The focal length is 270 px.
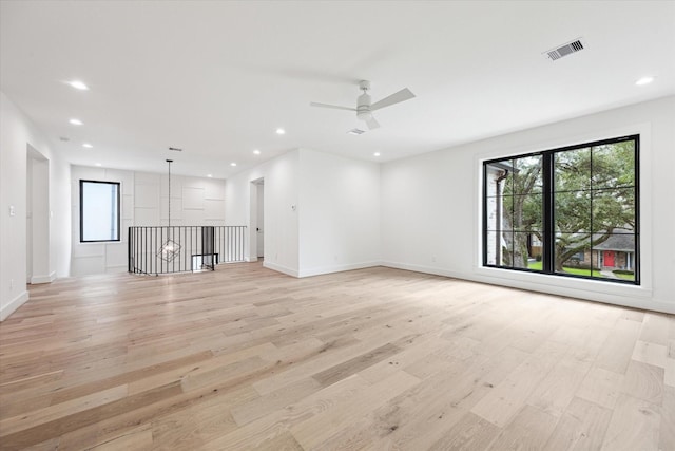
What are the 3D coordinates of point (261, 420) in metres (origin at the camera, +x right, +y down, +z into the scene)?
(-0.46, 1.17, 1.64)

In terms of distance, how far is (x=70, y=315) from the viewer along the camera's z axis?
11.4 feet

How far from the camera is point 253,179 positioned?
26.3 ft

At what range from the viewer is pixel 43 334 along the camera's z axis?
9.50 feet

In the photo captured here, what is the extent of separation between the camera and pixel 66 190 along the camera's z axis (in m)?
6.95

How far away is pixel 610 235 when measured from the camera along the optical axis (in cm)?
420

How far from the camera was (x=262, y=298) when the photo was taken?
4270 mm

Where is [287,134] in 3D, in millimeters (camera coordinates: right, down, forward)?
(-932, -1688, 5094)

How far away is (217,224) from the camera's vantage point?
1024 cm

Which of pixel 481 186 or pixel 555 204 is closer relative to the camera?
pixel 555 204

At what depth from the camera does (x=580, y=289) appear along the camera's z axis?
425 centimetres

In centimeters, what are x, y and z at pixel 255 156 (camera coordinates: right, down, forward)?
(-203, -171, 681)

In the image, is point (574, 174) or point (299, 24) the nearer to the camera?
point (299, 24)

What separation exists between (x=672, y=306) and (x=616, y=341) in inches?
68.3

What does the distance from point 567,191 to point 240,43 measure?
526 centimetres

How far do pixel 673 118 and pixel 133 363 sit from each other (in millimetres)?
6674

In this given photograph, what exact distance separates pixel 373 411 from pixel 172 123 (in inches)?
196

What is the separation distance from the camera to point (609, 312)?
3643mm

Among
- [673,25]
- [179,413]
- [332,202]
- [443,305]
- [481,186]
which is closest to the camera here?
[179,413]

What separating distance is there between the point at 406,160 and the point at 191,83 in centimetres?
502

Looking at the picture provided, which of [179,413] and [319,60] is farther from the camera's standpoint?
[319,60]

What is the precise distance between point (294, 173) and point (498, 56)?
4289 millimetres

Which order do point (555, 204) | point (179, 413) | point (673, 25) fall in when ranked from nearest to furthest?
point (179, 413) → point (673, 25) → point (555, 204)
